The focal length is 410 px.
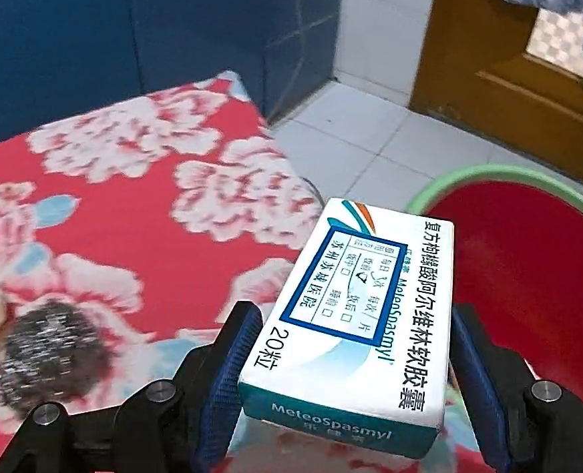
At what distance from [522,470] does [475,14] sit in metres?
1.196

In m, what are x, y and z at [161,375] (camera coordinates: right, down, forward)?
(-0.067, 0.069, 0.192)

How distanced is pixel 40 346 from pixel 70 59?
55.5cm

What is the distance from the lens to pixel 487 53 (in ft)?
3.289

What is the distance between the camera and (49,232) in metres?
0.247

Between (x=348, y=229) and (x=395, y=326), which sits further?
(x=348, y=229)

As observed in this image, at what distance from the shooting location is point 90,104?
62.7cm

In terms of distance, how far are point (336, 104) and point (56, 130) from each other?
1.095 metres

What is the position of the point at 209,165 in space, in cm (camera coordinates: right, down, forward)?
(-6.0, -5.0, 29.0)

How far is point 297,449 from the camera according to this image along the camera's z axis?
170 mm

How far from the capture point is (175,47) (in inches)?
28.44

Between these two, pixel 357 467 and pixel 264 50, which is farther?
pixel 264 50

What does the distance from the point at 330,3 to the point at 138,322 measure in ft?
3.872

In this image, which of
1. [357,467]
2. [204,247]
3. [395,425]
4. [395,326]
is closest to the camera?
[395,425]

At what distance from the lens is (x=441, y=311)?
0.107 m

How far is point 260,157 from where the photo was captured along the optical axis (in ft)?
0.972

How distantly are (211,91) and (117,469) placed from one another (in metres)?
0.344

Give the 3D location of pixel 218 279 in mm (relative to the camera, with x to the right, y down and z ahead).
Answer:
(-42, 24, 230)

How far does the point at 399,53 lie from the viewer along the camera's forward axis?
3.875 feet

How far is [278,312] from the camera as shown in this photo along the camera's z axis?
110 mm

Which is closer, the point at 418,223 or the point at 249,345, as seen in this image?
the point at 249,345

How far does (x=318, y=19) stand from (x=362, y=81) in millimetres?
308

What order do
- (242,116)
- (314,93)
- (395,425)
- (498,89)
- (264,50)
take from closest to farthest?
(395,425)
(242,116)
(264,50)
(498,89)
(314,93)
